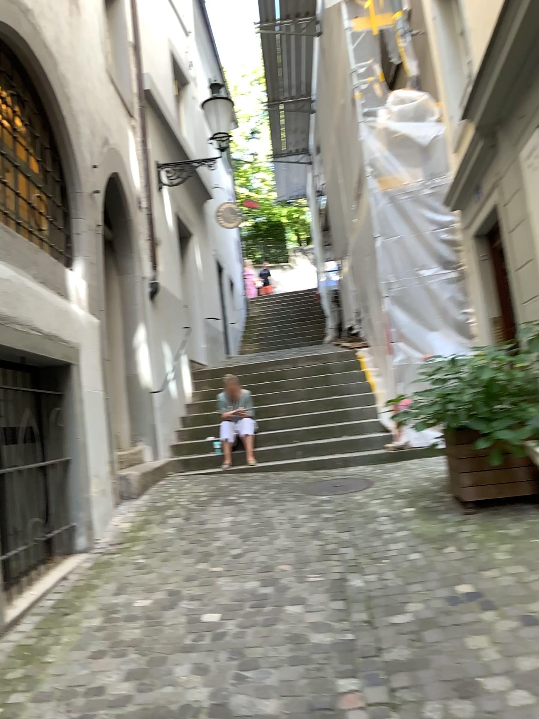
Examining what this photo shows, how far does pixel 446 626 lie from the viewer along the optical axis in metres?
2.59

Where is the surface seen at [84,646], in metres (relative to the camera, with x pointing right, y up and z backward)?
(-0.89, -1.38, -2.86)

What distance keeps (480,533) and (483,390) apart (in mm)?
953

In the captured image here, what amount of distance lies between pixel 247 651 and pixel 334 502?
7.75 ft

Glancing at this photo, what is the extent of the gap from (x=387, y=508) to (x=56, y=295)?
117 inches

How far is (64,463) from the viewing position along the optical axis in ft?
14.8

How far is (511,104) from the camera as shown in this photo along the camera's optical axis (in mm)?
4176

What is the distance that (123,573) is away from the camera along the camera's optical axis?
3.85 meters

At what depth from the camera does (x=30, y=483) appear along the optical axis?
4.10 meters

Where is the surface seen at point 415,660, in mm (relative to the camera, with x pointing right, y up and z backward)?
(577, -1204, -2385)

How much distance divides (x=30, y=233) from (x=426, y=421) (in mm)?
3090

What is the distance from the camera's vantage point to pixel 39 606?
3426mm

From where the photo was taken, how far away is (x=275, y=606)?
10.0ft

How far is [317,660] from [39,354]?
270 cm

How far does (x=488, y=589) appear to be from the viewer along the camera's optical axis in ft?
9.37

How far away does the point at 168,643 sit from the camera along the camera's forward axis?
2.79 m

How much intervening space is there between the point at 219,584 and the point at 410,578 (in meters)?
1.08

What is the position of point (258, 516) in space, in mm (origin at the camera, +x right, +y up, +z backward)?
(-98, -1274, -4793)
